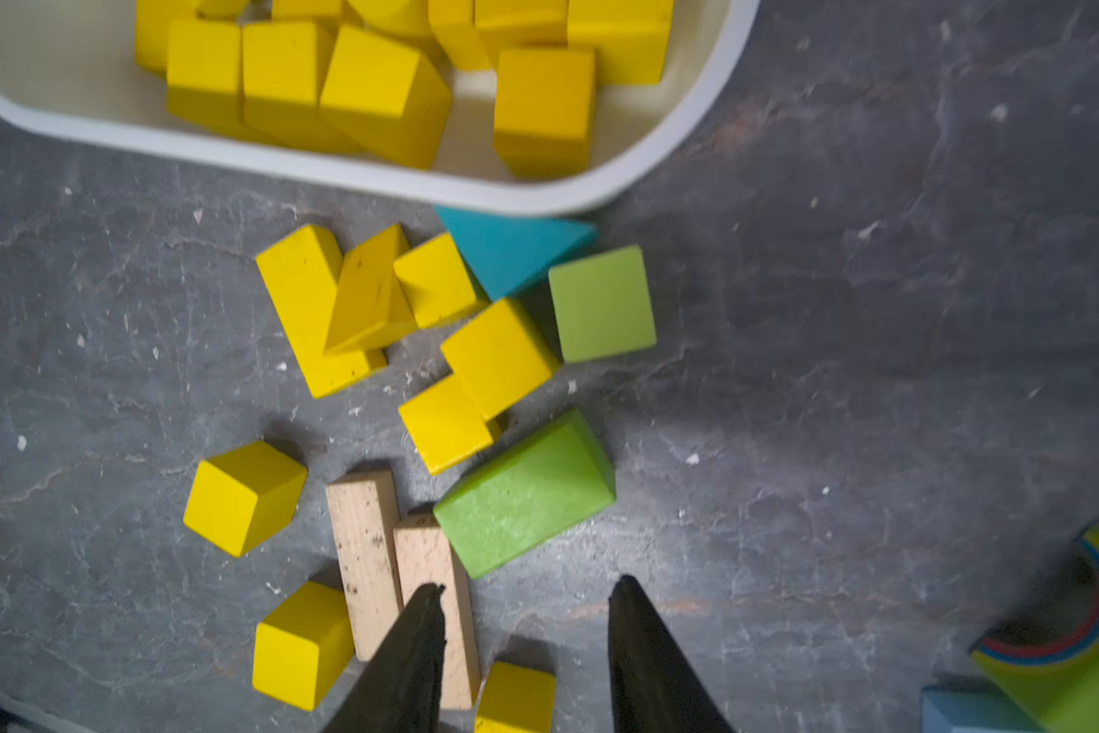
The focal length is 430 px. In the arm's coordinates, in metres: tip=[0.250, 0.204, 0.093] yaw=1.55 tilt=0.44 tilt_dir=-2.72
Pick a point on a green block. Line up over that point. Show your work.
Green block: at (551, 482)
Going straight down, the gripper lands at: (555, 517)
Error right in the image ≈ -0.002 m
Error up in the image ≈ 0.012 m
Image right, in the arm's axes = (cos(yaw), sin(yaw)) = (cos(1.55), sin(1.55)) = (0.021, 1.000)
Image up, in the arm's axes = (-sin(yaw), cos(yaw)) = (-1.000, 0.021)
Move = error right × image right + error up × image up = -0.002 × (0.021, 1.000) + 0.012 × (-1.000, 0.021) = (-0.012, -0.002) m
New position = tip + move = (0.250, 0.204) + (-0.012, -0.002) = (0.238, 0.202) m
Length of the move = √((-0.012)² + (-0.002)²) = 0.012 m
Already lined up (within 0.02 m)? 0.012 < 0.02, so yes
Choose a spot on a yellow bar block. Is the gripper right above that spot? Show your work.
Yellow bar block: at (388, 97)
Going straight down, the gripper lands at: (555, 517)
Error right in the image ≈ -0.056 m
Error up in the image ≈ 0.131 m
Image right, in the arm's axes = (cos(yaw), sin(yaw)) = (cos(1.55), sin(1.55)) = (0.021, 1.000)
Image up, in the arm's axes = (-sin(yaw), cos(yaw)) = (-1.000, 0.021)
Move = error right × image right + error up × image up = -0.056 × (0.021, 1.000) + 0.131 × (-1.000, 0.021) = (-0.132, -0.053) m
New position = tip + move = (0.250, 0.204) + (-0.132, -0.053) = (0.118, 0.151) m
Length of the move = √((-0.132)² + (-0.053)²) = 0.142 m
Lined up (within 0.02 m)? 0.142 ≥ 0.02, so no
